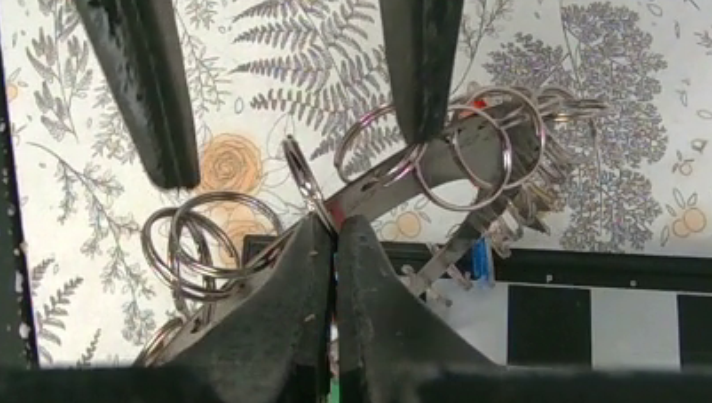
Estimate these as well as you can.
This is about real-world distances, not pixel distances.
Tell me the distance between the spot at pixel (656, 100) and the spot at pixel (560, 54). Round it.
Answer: approx. 2 inches
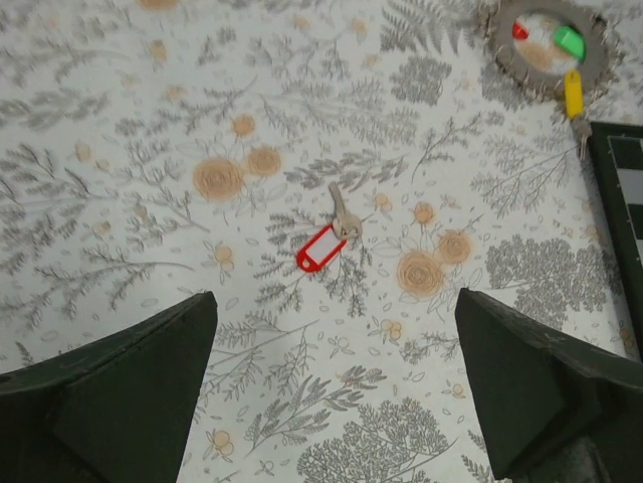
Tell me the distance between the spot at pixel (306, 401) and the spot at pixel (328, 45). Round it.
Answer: approx. 13 inches
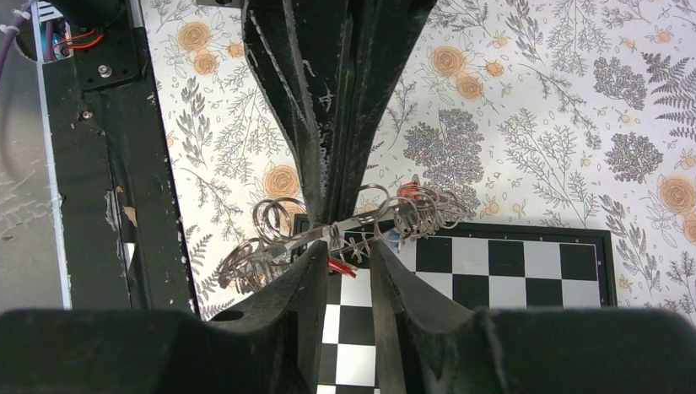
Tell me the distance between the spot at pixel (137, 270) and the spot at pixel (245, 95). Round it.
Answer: approx. 9 inches
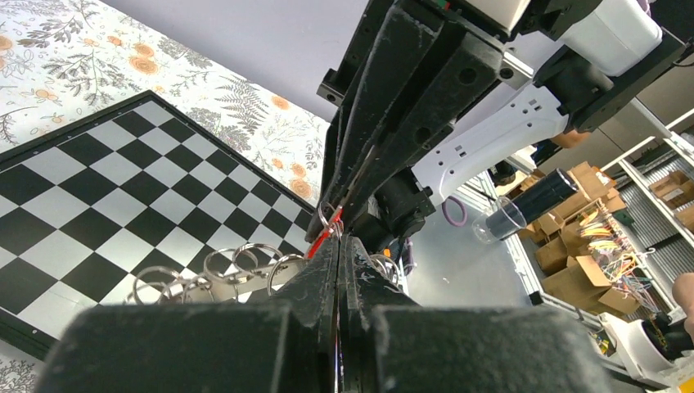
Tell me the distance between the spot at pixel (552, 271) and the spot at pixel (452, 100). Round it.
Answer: approx. 137 inches
